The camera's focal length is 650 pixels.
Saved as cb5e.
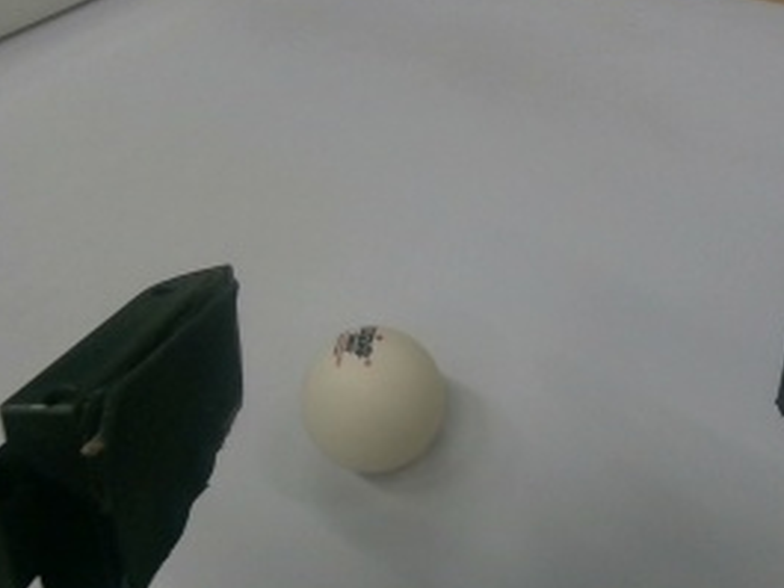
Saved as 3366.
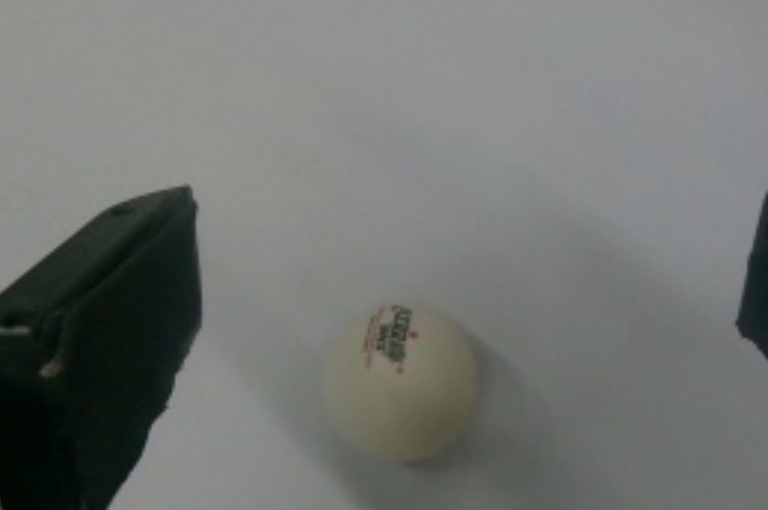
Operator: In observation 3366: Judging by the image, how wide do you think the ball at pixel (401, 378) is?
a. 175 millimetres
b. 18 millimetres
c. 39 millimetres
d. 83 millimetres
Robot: c.
